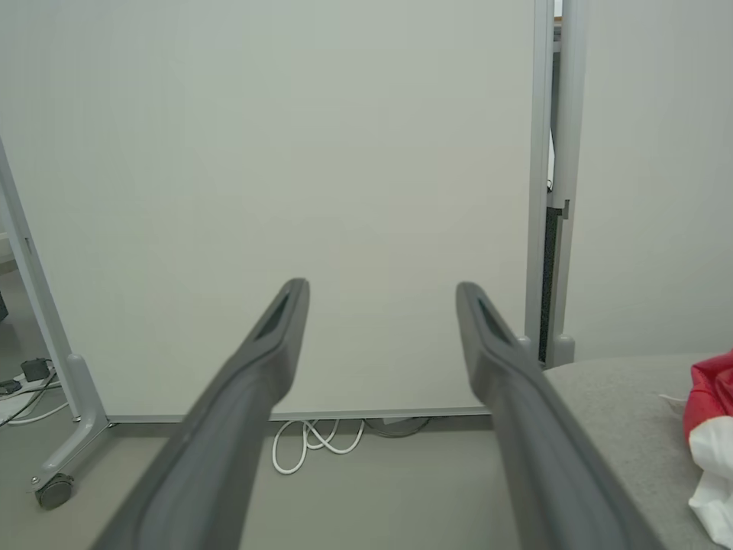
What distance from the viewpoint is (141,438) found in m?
0.91

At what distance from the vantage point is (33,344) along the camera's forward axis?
1528 mm

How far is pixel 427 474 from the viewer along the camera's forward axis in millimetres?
719

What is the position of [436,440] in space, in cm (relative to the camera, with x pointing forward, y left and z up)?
(79.8, -15.0, -35.7)

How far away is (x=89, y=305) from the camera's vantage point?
2.577ft

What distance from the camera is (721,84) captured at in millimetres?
523

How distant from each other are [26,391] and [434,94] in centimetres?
139.9

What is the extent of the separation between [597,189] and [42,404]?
1.49 m

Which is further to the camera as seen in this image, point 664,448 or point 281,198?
point 281,198

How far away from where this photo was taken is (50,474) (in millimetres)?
737

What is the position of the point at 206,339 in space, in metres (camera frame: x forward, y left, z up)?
(0.781, 0.328, -0.132)

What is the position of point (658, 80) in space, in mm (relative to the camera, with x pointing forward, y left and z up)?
(535, -449, 300)

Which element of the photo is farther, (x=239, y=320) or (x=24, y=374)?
(x=24, y=374)

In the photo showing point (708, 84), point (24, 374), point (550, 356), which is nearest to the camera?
point (708, 84)

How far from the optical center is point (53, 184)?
2.315 ft

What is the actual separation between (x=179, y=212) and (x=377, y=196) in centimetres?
36.5

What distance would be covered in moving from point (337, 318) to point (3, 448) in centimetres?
92.5

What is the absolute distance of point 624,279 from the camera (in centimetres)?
64.8

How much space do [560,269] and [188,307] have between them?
2.355ft

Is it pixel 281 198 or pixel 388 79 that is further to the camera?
pixel 281 198

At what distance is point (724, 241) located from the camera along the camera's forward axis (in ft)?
1.97

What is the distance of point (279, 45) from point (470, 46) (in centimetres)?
29.7

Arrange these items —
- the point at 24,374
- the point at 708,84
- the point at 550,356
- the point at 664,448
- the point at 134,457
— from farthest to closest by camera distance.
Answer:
1. the point at 24,374
2. the point at 134,457
3. the point at 550,356
4. the point at 708,84
5. the point at 664,448
